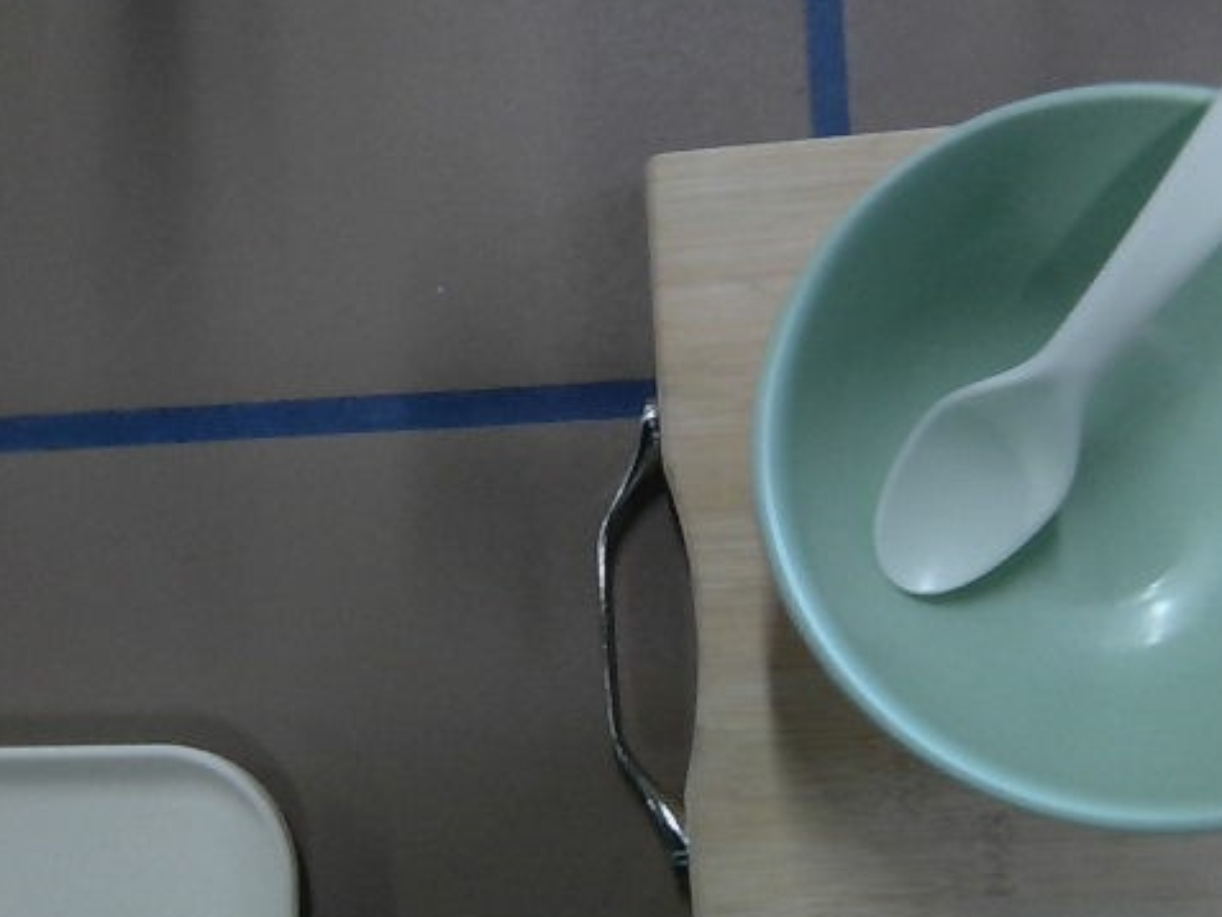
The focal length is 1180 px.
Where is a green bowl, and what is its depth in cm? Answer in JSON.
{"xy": [1220, 644], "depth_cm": 24.4}
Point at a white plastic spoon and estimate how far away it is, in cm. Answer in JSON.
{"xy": [982, 472], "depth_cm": 25.1}
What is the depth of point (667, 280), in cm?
29.6
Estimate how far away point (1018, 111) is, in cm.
22.1
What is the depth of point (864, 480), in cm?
25.5
